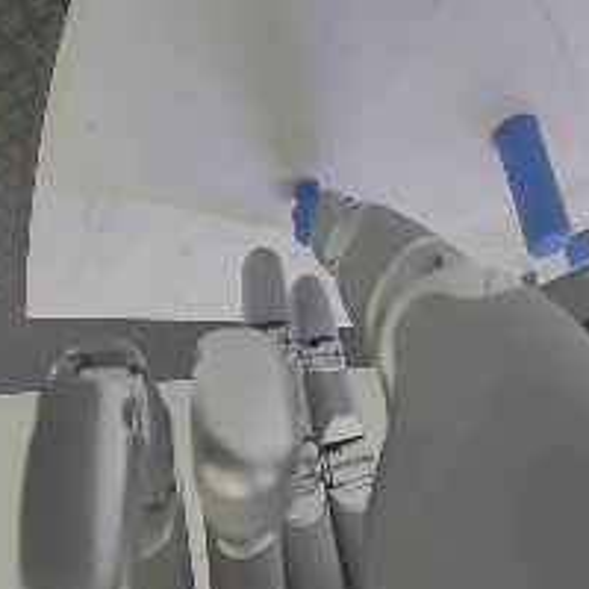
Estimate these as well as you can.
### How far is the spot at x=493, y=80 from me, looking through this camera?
10.4 cm

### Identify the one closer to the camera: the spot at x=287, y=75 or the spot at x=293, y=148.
the spot at x=287, y=75

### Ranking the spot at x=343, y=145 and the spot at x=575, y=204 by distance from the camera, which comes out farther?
the spot at x=575, y=204

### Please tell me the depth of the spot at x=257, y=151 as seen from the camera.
12.0 cm

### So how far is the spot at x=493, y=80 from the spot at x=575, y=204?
13.0 cm

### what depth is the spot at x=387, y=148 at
12.8 cm

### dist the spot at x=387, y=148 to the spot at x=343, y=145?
1.6 cm

